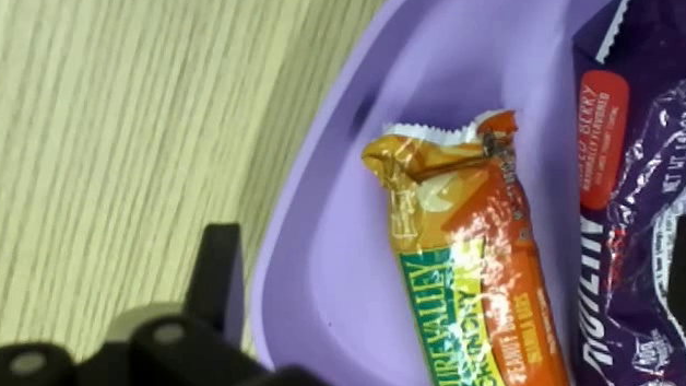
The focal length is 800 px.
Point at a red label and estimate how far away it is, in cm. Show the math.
Pixel: (603, 94)
Edge pixels: (591, 209), (606, 71)
Size in pixels = √((606 − 591)² + (209 − 71)²) = 139 px
True size ≈ 3.7 cm
Depth = focal length × true size ÷ size in pixels = 800 × 3.7 ÷ 139 = 21.3 cm
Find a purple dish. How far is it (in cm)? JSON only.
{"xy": [497, 1], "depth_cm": 22.8}
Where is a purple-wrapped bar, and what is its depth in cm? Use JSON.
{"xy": [657, 47], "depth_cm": 19.9}
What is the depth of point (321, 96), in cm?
24.5
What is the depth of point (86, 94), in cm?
25.0
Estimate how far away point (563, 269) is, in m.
0.256
